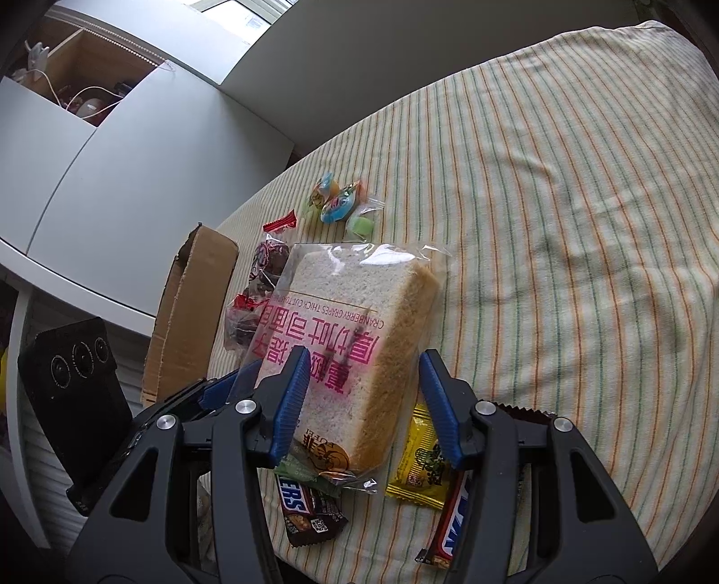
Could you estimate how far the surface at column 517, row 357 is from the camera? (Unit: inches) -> 3.8 in
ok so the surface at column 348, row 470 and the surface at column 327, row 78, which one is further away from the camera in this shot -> The surface at column 327, row 78
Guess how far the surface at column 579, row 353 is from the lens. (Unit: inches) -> 3.1 in
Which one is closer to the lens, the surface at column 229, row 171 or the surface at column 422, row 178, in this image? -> The surface at column 422, row 178
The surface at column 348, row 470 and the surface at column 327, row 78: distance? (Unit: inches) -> 29.6 in
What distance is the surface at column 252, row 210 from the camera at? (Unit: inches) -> 14.6 in
